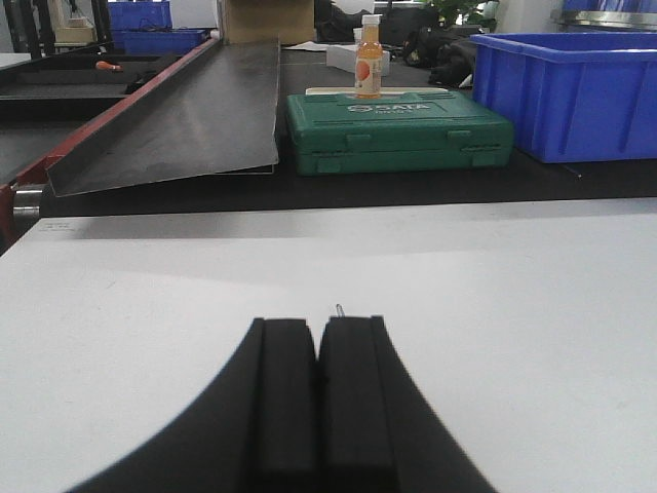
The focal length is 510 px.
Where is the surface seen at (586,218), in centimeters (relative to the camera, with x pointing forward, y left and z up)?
(72.5, -38.3, 0.9)

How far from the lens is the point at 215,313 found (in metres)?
0.511

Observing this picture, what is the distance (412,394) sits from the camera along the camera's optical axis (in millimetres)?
91

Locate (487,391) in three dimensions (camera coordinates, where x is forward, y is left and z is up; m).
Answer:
(0.410, -0.137, -0.135)

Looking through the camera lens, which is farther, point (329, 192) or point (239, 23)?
point (239, 23)

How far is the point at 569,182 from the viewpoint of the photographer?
795mm

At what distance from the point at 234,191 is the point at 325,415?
693 millimetres

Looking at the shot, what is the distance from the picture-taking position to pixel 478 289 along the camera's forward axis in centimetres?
55.3

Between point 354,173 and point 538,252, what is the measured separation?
0.290 m

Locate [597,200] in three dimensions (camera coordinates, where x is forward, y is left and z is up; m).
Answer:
(0.782, -0.431, 0.036)

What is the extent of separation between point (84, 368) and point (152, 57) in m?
2.448

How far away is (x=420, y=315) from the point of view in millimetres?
508

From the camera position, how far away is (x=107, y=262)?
0.610 m

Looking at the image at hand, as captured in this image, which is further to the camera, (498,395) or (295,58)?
(295,58)

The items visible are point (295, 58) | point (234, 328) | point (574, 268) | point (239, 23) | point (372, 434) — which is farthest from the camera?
point (239, 23)

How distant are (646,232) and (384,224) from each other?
346 millimetres

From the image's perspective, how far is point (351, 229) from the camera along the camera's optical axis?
27.29 inches

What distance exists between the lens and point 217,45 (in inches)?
94.21

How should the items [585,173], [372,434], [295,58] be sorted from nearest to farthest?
1. [372,434]
2. [585,173]
3. [295,58]

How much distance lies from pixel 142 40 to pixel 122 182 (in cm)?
252.0

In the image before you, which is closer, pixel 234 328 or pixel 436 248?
pixel 234 328

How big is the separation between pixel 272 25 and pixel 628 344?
2.444 meters

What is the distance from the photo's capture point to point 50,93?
79.18 inches
